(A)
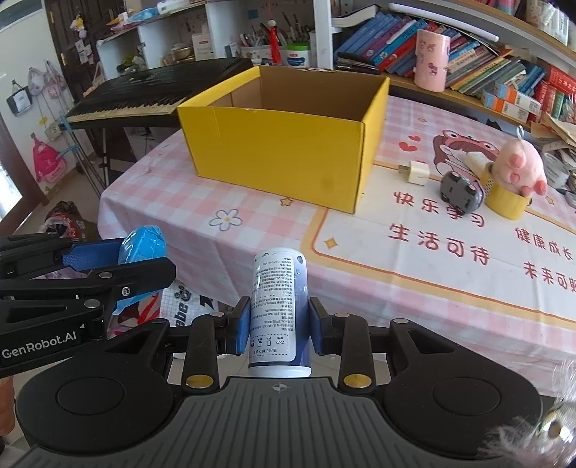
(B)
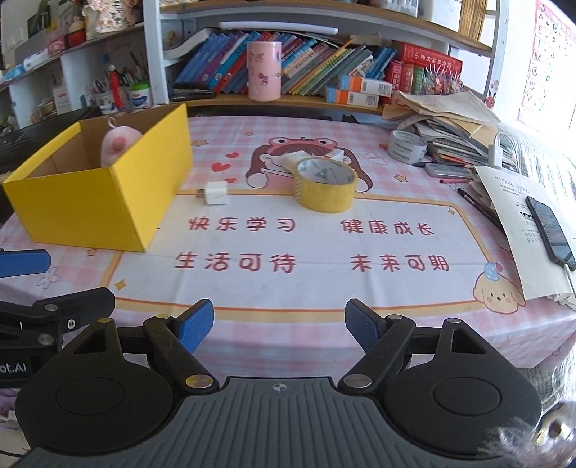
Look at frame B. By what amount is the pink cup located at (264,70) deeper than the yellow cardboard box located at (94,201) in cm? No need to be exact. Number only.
33
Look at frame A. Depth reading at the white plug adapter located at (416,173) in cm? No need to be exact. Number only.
32
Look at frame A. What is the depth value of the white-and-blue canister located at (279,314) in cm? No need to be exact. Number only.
12
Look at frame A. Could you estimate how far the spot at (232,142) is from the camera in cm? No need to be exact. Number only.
30
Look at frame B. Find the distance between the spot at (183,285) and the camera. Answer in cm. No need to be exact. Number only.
26
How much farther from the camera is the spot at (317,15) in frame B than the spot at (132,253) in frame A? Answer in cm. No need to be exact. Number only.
42
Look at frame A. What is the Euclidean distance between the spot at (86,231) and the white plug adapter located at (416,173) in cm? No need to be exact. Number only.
124
